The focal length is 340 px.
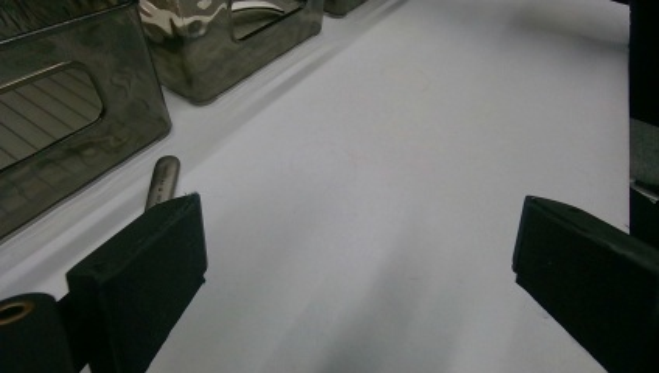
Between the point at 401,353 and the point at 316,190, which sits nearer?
the point at 401,353

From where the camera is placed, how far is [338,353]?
0.136 metres

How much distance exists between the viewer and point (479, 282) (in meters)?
0.164

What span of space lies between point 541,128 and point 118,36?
27.3cm

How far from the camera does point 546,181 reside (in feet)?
0.703

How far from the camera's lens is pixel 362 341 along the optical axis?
0.461 ft

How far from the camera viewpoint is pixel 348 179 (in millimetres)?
199

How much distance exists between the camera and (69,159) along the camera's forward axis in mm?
160

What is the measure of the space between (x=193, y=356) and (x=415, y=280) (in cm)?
10.1

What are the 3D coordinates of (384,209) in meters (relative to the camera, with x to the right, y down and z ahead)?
(0.030, 0.012, 0.187)

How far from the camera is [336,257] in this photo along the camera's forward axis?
16.5cm

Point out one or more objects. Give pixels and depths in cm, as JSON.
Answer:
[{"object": "metal utensil handle", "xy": [162, 181], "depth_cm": 18.0}]

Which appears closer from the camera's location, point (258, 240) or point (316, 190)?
point (258, 240)

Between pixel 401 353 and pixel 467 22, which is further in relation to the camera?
pixel 467 22

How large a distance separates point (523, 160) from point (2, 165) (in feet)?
1.000

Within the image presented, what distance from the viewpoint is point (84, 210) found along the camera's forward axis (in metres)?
0.167

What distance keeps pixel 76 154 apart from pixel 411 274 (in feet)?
0.563

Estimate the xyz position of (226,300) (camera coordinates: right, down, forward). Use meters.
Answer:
(-0.045, 0.049, 0.146)
